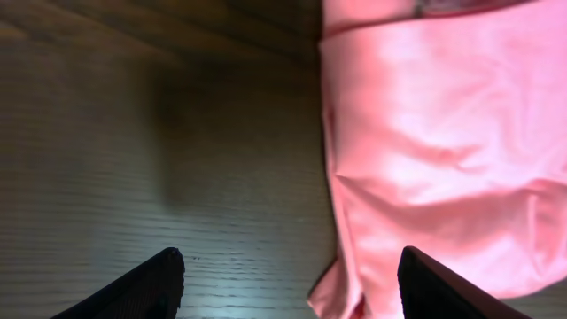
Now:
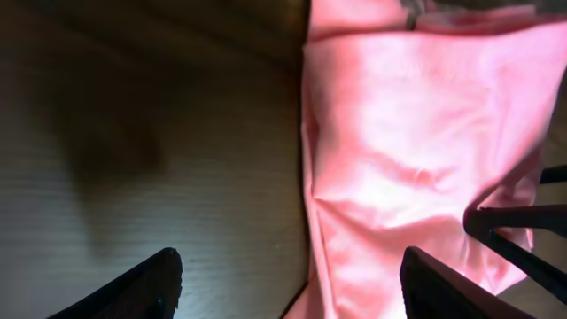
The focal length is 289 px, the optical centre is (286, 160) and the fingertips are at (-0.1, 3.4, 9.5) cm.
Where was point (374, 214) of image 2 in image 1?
[396, 191]
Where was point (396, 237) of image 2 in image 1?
[421, 214]
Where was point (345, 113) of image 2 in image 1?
[358, 97]
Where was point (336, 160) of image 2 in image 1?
[352, 140]
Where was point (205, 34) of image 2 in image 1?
[235, 39]
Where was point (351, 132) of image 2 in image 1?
[365, 114]
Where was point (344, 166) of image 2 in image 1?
[361, 145]
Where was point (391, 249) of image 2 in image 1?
[415, 225]
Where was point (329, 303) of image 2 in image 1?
[352, 270]
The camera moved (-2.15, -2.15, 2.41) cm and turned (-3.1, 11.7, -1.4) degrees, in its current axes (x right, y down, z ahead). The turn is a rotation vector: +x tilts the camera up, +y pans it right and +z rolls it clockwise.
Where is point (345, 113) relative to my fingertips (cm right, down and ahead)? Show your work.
Match in image 1: (358, 97)
Lens distortion: small
Without the rotation = (358, 97) rotated by (3.1, -11.7, 1.4) degrees = (300, 84)
Disparity in x = 300 − 345 = -45 px
Pixels from centre = 300 − 286 = 14 px
Depth = (focal length × move right − pixels from centre × move ahead) / disparity = (289 × (-2.15) − 14 × 2.41) / (-45) = (-621.35 − 33.74) / (-45) = -655.09 / (-45) = 14.6 cm
Right of the camera = (x − centre x) × depth / focal length = (345 − 286) × 14.6 / 289 = 3.0 cm
Down from the camera = (y − centre y) × depth / focal length = (113 − 160) × 14.6 / 289 = -2.4 cm
Offset = (right, down, depth) − fingertips = (3.0, -2.4, 14.6) − (-0.1, 3.4, 9.5) = (3.1, -5.8, 5.1) cm
If I closed now, would that point be between the fingertips? no
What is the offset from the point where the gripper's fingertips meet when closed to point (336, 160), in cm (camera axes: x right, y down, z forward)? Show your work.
Match in image 1: (352, 140)
Lens distortion: small
Without the rotation = (352, 140) rotated by (3.1, -11.7, 1.4) degrees = (293, 126)
Disparity in x = 293 − 336 = -43 px
Pixels from centre = 293 − 286 = 7 px
Depth = (focal length × move right − pixels from centre × move ahead) / disparity = (289 × (-2.15) − 7 × 2.41) / (-43) = (-621.35 − 16.87) / (-43) = -638.22 / (-43) = 14.8 cm
Right of the camera = (x − centre x) × depth / focal length = (336 − 286) × 14.8 / 289 = 2.6 cm
Down from the camera = (y − centre y) × depth / focal length = (160 − 160) × 14.8 / 289 = 0.0 cm
Offset = (right, down, depth) − fingertips = (2.6, 0.0, 14.8) − (-0.1, 3.4, 9.5) = (2.7, -3.4, 5.3) cm
If I closed now, would that point be between the fingertips? no
